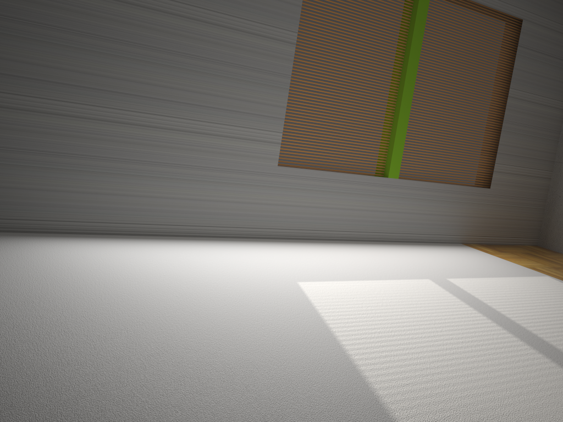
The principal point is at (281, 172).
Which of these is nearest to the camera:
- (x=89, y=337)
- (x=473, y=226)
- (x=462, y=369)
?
(x=89, y=337)

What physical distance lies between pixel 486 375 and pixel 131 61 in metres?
3.04

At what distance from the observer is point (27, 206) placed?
3.44 m

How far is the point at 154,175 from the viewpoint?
12.5 feet

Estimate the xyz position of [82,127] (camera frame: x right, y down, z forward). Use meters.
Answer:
(-1.44, -0.32, 3.52)

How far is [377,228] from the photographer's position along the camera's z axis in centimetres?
494

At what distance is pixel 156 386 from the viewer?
5.93ft

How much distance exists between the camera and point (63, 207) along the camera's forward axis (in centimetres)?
355

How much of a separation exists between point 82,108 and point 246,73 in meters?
1.31

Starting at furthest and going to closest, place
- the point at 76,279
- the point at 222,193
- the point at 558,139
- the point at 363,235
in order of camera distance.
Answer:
the point at 558,139, the point at 363,235, the point at 222,193, the point at 76,279

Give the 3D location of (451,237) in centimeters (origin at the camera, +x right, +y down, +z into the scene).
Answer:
(190, 74, 546)

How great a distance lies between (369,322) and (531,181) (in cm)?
416

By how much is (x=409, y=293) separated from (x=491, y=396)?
129 cm

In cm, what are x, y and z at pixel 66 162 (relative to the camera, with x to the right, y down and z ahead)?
(-155, -7, 351)

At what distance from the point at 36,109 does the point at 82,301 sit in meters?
1.58

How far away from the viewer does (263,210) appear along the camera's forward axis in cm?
430

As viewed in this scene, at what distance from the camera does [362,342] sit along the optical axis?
248cm

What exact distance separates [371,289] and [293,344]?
3.88 ft

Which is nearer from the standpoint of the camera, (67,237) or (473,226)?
(67,237)

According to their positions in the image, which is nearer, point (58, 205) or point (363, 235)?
point (58, 205)

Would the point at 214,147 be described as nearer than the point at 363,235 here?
Yes

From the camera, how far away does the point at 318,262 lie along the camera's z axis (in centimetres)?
385

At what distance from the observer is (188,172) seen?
3.94 metres
